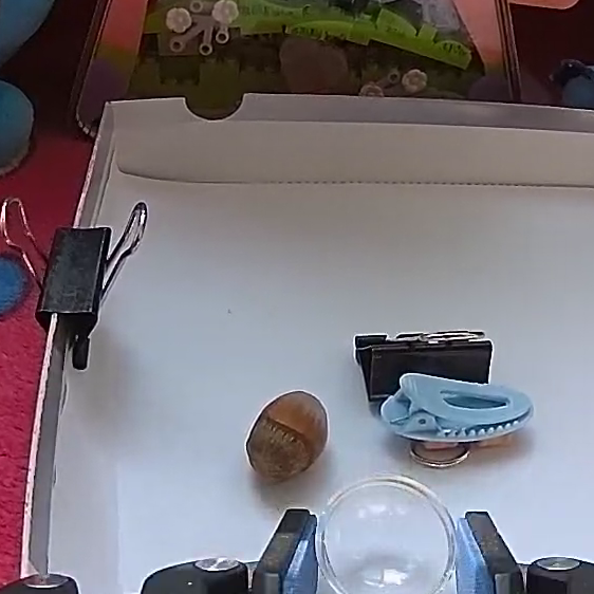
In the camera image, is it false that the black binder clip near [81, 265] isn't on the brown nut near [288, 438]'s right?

No

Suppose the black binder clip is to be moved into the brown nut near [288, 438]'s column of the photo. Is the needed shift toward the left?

No

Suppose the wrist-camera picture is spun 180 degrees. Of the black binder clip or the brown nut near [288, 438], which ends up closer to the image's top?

The brown nut

